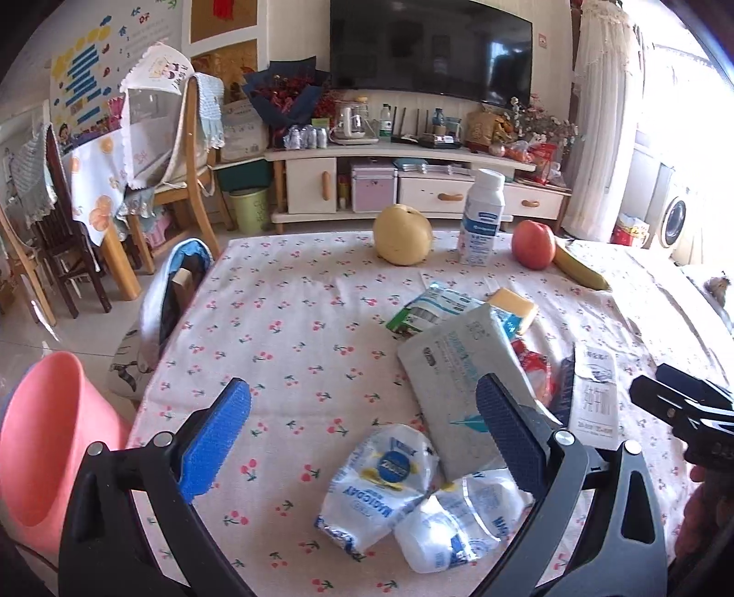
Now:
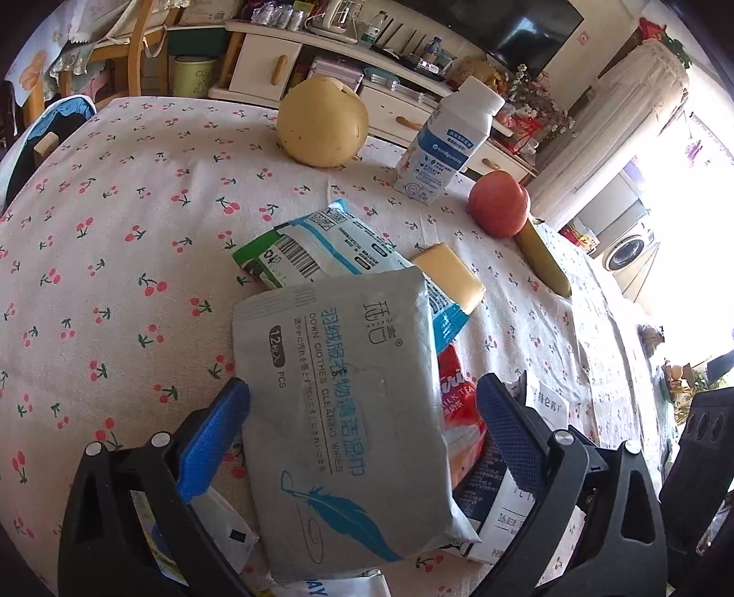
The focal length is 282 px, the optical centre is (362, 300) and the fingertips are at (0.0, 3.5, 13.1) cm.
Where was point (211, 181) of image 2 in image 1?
[351, 289]
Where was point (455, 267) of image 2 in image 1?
[513, 298]
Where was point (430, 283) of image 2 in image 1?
[496, 308]
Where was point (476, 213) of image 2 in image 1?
[520, 258]
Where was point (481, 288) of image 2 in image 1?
[534, 306]
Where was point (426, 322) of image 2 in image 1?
[498, 324]
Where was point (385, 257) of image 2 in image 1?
[469, 303]
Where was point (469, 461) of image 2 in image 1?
[546, 392]
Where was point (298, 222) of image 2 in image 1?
[418, 299]
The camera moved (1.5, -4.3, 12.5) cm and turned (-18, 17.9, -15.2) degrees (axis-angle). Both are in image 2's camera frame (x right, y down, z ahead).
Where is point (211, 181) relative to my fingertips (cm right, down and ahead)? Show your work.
Match in image 1: (351, 289)
Lens distortion: too large to triangulate
Depth: about 17.2 cm
Right of the camera: about -11.1 cm
Down from the camera: about -8.7 cm
Offset = (right, down, depth) - fingertips = (-11.1, -8.7, 17.2) - (0.0, 3.5, 13.1) = (-11.1, -12.2, 4.1) cm
Between the fingers? no
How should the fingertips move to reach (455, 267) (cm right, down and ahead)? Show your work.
Match in image 1: (513, 298)
Lens distortion: too large to triangulate
Depth: about 21.8 cm
Right of the camera: about 7.5 cm
Down from the camera: about -2.6 cm
Offset = (right, down, depth) - fingertips = (7.5, -2.6, 21.8) - (0.0, 3.5, 13.1) = (7.5, -6.1, 8.7) cm
Between the fingers? no
